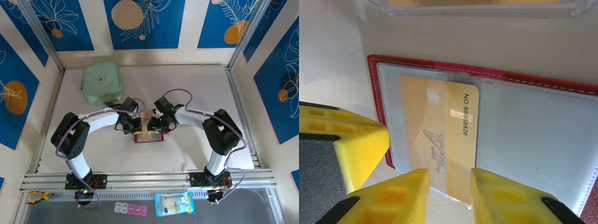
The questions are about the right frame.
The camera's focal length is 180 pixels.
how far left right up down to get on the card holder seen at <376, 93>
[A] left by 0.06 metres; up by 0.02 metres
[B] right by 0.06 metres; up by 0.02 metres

A

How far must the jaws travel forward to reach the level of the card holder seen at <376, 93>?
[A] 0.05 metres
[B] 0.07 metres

B

